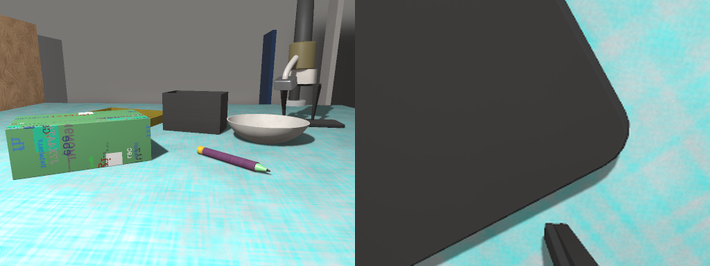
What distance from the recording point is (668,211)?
117 mm

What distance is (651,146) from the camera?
0.353 feet

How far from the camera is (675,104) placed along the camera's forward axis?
0.104 metres

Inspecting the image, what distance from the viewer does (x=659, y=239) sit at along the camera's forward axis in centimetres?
12.0

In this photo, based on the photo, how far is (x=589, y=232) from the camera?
11.6 cm
